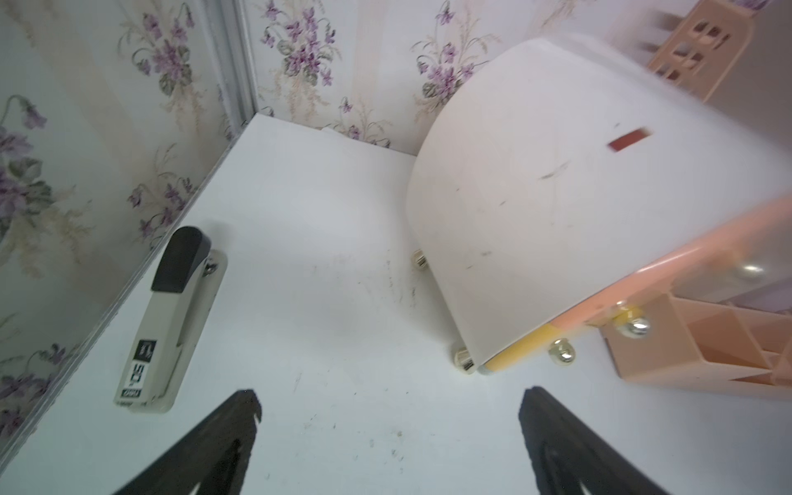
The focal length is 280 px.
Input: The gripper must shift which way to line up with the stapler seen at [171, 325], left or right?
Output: Confirmed: left.
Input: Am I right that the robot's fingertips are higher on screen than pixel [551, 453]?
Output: Yes.
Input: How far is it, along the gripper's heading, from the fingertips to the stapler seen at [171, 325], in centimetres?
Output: 12.0 centimetres from the fingertips.
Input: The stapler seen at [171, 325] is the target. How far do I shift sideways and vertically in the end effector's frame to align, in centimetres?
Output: Shift 18.8 centimetres left and 7.8 centimetres down.
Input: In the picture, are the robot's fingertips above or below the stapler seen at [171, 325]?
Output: The robot's fingertips appear below the stapler seen at [171, 325] in the picture.
